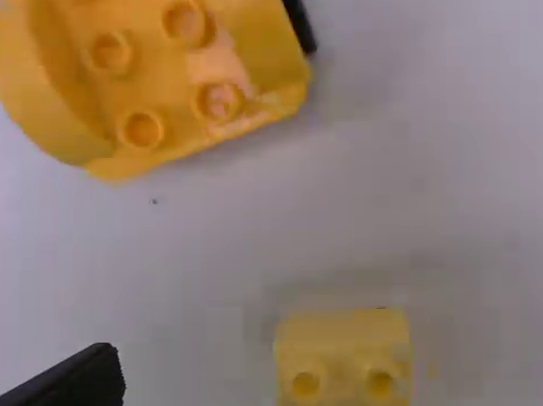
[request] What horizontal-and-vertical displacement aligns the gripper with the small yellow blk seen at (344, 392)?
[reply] right 0.1 centimeters and down 0.9 centimeters
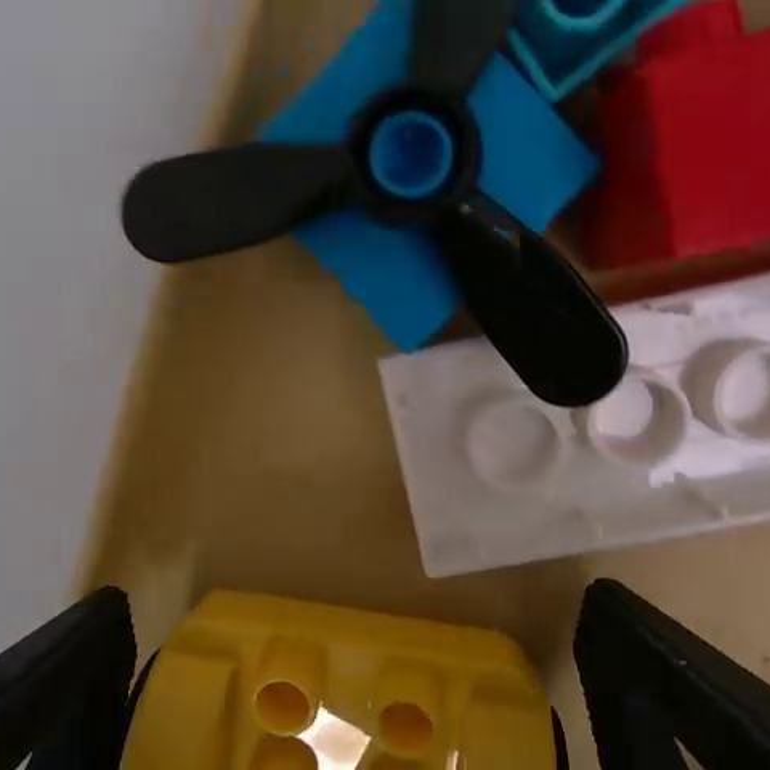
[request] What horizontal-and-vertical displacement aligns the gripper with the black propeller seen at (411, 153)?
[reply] right 0.6 centimeters and up 6.6 centimeters
